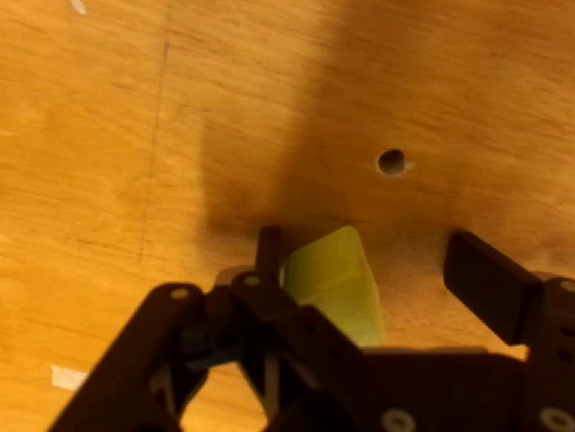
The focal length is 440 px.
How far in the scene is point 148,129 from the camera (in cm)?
14.8

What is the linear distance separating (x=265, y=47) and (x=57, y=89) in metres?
0.071

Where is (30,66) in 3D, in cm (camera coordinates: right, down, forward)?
(-8.3, -4.8, 14.3)

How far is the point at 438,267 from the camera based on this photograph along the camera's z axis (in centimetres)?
15.9

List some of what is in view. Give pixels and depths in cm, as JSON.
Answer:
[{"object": "yellow block", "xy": [335, 276], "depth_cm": 13.8}]

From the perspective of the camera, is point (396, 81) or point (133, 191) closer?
point (396, 81)

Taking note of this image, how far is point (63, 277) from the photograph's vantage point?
0.178 meters

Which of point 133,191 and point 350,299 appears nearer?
point 350,299

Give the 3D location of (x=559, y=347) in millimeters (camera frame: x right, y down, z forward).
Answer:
(54, 26, 87)

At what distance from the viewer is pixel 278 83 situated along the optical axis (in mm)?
138

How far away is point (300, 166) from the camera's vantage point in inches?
5.82

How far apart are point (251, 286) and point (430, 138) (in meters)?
0.074

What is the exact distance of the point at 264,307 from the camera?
4.23 inches

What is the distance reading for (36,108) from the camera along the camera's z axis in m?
0.149

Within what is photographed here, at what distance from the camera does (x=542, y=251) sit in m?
0.152

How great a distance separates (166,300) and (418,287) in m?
0.095

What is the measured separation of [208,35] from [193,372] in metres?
0.098
